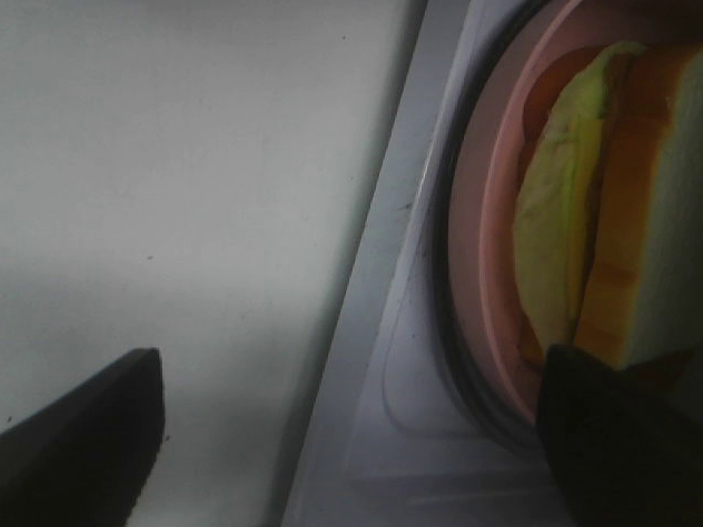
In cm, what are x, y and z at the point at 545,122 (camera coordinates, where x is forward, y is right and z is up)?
(23.2, 8.1, 5.9)

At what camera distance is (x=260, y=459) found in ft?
0.838

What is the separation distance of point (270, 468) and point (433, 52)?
0.653 feet

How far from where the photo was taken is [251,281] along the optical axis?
238 mm

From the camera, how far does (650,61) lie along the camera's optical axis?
0.230 metres

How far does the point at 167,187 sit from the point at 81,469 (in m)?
0.144

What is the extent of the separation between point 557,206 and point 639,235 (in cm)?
3.3

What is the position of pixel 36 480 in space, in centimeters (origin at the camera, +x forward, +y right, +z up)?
(7.4, -4.1, -2.8)

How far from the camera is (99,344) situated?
0.209 m

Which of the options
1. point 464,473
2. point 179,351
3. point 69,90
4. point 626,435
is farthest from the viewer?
point 464,473

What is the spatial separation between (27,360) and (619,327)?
0.743 feet

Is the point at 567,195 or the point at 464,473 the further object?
the point at 464,473

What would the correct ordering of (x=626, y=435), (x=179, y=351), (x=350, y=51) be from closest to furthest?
1. (x=626, y=435)
2. (x=179, y=351)
3. (x=350, y=51)

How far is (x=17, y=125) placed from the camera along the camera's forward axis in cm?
18.4

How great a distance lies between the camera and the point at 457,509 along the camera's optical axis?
252 millimetres

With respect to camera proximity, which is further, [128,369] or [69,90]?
[69,90]

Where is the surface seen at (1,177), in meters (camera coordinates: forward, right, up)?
(0.184, -0.115, 0.029)

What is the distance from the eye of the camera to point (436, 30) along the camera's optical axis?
0.781ft

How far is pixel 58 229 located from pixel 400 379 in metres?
0.146

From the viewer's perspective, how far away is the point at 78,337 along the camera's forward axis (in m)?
0.204

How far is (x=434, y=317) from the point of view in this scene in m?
0.249

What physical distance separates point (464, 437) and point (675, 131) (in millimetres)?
163

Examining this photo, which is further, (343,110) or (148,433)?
(343,110)
